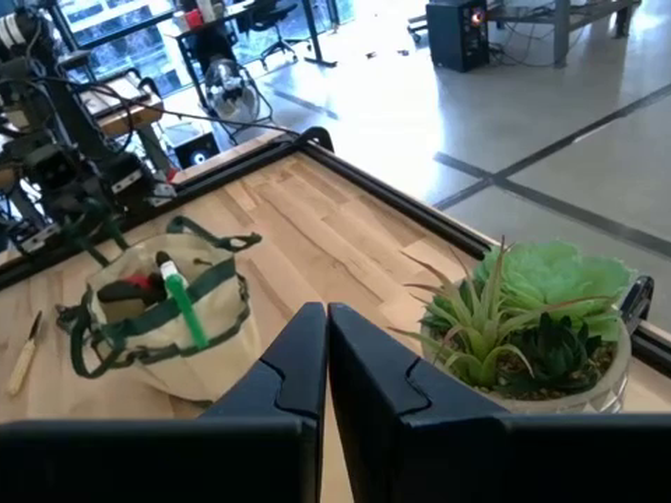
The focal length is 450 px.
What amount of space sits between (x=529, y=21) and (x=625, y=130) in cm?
121.9

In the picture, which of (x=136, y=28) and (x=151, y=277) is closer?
(x=151, y=277)

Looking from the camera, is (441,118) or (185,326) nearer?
(185,326)

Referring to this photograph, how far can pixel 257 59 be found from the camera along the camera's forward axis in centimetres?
485.2

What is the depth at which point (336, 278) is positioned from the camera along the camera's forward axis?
61.6cm

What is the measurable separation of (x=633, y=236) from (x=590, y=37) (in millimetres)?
2383

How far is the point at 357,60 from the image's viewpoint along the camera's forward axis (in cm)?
447.0

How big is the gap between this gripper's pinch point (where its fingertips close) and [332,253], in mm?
555

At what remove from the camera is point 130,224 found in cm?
88.4

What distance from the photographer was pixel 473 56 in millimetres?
3447

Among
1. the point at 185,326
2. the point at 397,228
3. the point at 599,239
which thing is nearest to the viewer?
the point at 185,326

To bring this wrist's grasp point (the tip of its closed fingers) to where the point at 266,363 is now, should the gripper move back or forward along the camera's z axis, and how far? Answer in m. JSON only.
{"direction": "back", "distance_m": 0.036}

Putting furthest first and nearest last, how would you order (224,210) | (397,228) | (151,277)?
(224,210) > (397,228) > (151,277)

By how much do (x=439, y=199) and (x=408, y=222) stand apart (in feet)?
5.49

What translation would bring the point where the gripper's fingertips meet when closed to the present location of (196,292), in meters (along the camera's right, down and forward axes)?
(-0.129, 0.020, 0.304)

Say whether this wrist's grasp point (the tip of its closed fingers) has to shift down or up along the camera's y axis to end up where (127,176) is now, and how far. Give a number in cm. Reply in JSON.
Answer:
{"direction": "up", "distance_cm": 11.7}

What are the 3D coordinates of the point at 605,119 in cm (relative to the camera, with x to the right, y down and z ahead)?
(141.5, -69.6, 252.7)

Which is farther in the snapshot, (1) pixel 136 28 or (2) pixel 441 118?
(1) pixel 136 28

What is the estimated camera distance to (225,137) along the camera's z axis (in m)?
3.17

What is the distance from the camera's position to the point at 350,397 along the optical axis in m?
0.09

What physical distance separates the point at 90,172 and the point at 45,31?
0.24m

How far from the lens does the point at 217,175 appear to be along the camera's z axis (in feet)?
3.13

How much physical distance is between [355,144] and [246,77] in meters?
1.19

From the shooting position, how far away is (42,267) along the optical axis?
833mm

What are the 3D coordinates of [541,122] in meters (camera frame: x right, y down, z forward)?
(1.144, -0.724, 2.654)

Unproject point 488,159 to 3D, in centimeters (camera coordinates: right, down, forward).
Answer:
(79.3, -48.0, 246.6)

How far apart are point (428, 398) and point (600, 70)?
11.645 feet
